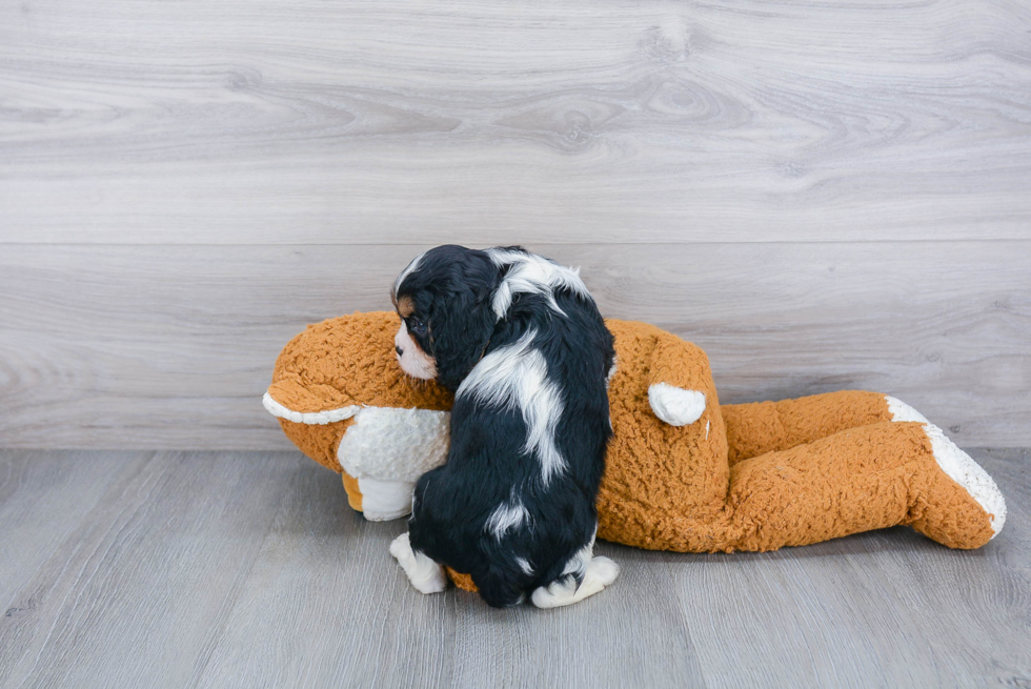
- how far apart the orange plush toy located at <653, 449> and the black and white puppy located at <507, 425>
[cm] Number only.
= 14.0
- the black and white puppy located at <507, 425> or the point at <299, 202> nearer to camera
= black and white puppy located at <507, 425>
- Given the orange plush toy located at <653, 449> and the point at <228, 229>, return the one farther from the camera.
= point at <228, 229>
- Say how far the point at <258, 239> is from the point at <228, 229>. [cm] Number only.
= 2.7
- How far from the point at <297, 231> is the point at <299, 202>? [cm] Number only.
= 2.6
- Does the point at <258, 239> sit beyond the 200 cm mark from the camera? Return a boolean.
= False
